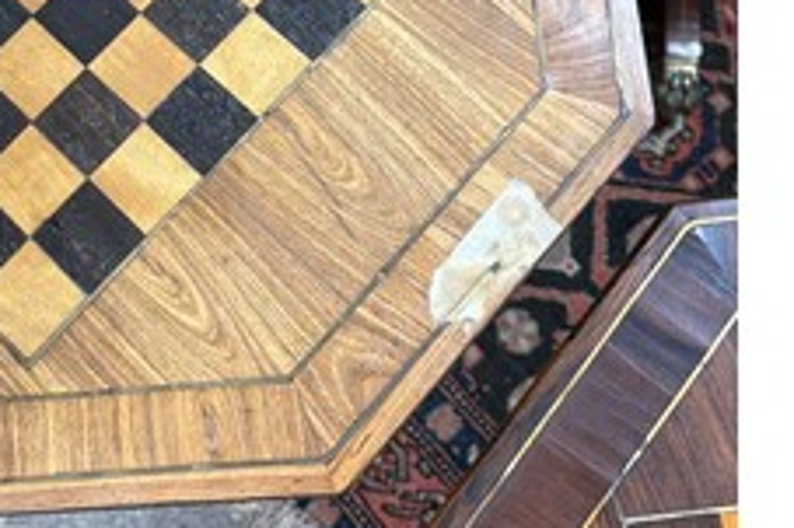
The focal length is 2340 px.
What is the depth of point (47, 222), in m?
1.250
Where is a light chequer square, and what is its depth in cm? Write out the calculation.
Location: (29, 298)
Endpoints: (5, 337), (54, 264)
Apparent size = √((54 − 5)² + (337 − 264)²) = 88 px
Physical size ≈ 4.7 cm
Depth = focal length × physical size ÷ apparent size = 2340 × 4.7 ÷ 88 = 125.0 cm
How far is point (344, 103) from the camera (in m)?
1.261
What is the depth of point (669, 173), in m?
1.668
